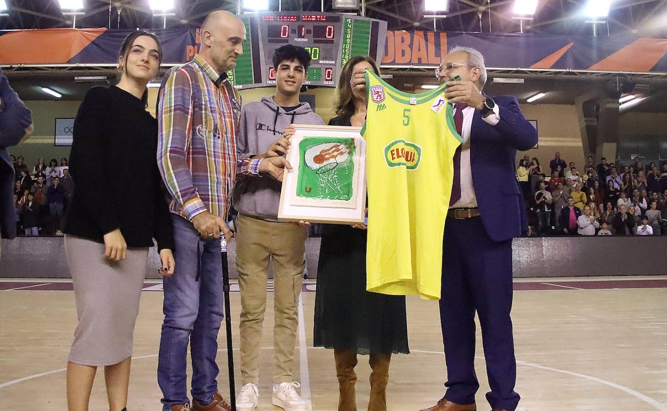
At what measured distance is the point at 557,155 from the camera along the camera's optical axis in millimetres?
14039

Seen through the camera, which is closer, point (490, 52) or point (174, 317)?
point (174, 317)

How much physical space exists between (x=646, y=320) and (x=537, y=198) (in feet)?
22.2

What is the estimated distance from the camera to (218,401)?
2.42 metres

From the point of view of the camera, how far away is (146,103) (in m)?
2.21

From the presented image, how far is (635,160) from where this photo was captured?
14227 mm

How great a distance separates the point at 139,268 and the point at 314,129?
104cm

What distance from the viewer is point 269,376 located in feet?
10.6

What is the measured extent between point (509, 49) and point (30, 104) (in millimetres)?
14845

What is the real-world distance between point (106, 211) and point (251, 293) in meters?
1.00

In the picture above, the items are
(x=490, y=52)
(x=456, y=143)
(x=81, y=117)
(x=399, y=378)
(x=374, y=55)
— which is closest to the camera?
(x=81, y=117)

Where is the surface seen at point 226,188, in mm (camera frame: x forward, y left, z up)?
(2365, 491, 80)

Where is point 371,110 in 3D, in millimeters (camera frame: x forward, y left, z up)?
(2348, -171, 431)

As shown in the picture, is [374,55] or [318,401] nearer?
[318,401]

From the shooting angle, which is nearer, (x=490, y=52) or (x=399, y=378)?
(x=399, y=378)

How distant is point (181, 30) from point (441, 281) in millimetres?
8745

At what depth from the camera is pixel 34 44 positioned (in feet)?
33.2

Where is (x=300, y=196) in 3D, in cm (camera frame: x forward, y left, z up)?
(248, 16, 4)

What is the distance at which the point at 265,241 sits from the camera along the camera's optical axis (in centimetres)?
269

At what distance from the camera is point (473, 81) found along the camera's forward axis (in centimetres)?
237

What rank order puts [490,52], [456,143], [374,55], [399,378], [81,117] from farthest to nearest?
1. [490,52]
2. [374,55]
3. [399,378]
4. [456,143]
5. [81,117]

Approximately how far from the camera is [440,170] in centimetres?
232

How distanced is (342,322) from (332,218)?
49cm
